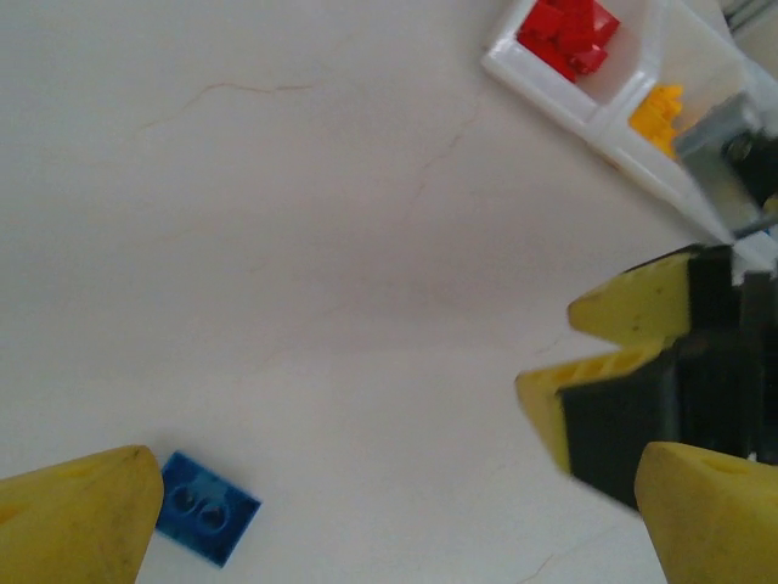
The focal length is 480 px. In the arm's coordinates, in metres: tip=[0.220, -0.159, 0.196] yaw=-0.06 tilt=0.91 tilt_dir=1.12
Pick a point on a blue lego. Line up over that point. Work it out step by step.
Blue lego: pixel (208, 524)
Going straight down, the gripper lands at: (245, 475)
Offset right in the picture ≈ -0.018 m
Offset up in the picture ≈ -0.021 m
Picture right, in the arm's axes = (cos(yaw), sin(yaw)) = (cos(-0.06), sin(-0.06)) = (0.998, -0.060)
Picture up, in the arm's axes = (-sin(yaw), cos(yaw)) = (0.060, 0.998)
Move = offset right * picture right + offset up * picture up = -0.018 * (0.998, -0.060) + (-0.021) * (0.060, 0.998) = (-0.019, -0.020) m
Goal = tip + move = (0.220, -0.159) + (-0.019, -0.020) = (0.201, -0.179) m
Distance to move = sqrt((-0.019)^2 + (-0.020)^2) = 0.028 m
Already lined up (within 0.02 m)? 0.028 >= 0.02, so no
